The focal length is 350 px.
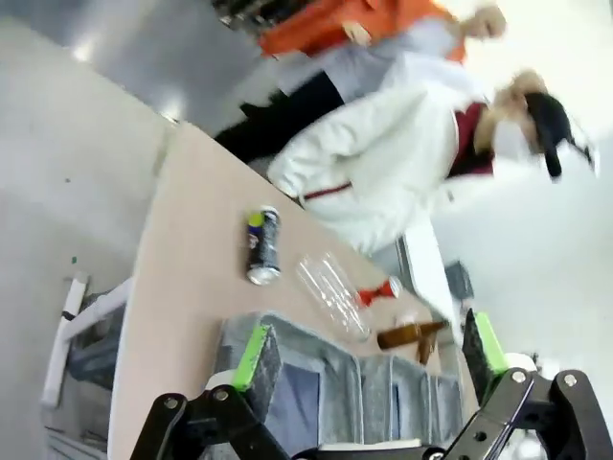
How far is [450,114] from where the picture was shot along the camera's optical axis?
841 mm

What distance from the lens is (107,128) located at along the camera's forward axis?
1.378 m

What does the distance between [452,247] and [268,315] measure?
2.616m

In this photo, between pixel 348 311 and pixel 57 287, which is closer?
pixel 348 311

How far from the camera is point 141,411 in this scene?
335 mm

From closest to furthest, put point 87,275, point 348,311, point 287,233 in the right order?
point 287,233
point 348,311
point 87,275

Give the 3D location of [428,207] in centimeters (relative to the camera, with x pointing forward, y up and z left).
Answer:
(98.8, 8.2, -36.2)

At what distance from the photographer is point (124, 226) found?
130.6 centimetres

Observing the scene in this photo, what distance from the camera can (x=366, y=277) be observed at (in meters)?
0.964

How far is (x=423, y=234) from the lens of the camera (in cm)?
183.0

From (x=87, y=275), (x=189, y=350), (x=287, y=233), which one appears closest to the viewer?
(x=189, y=350)

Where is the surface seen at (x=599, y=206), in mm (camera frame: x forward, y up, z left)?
(2184, 241, -2472)

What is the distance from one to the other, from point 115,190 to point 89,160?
177 millimetres

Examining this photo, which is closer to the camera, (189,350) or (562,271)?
(189,350)

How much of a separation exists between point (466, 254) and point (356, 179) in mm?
2216

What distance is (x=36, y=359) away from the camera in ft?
2.706

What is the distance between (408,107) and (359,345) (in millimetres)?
621

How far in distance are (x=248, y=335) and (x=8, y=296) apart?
97.5cm

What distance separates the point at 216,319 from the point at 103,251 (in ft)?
3.153

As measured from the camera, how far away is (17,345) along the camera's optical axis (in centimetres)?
78.8

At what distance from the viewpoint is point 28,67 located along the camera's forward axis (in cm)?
105.9

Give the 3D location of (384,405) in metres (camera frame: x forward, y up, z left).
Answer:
(0.597, -0.325, -0.149)

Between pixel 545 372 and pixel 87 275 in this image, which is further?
pixel 545 372
